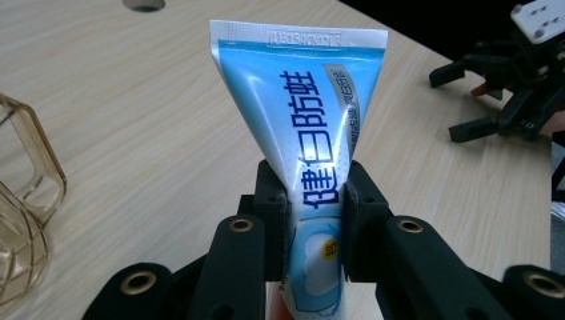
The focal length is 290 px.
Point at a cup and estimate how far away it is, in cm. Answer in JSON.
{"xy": [21, 262], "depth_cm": 15.2}
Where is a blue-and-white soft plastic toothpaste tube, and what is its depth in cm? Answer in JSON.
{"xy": [299, 71], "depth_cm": 9.0}
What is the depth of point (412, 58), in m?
0.43
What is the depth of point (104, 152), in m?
0.23
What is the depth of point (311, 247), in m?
0.08
